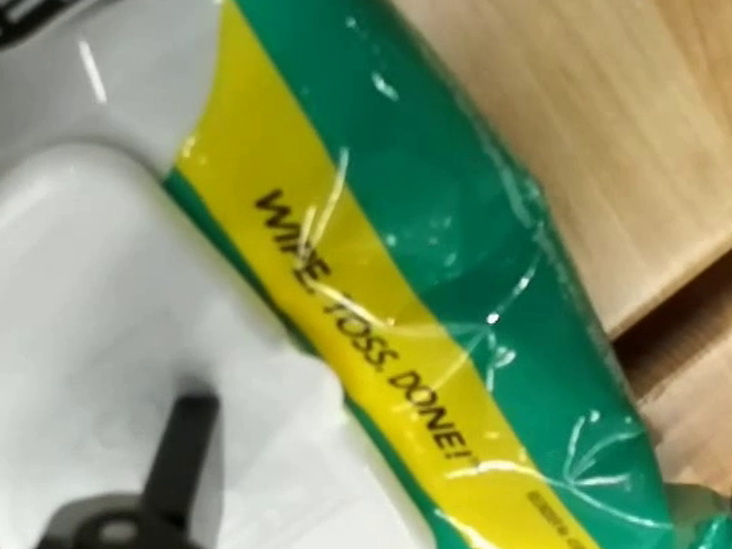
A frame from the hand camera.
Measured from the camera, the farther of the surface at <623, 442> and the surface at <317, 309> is the surface at <623, 442>.
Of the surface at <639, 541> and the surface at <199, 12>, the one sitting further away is the surface at <639, 541>.
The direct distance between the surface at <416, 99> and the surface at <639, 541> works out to 9cm.
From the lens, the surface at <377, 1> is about 13cm away.
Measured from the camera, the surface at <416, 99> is 13cm away.
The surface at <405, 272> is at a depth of 14cm.
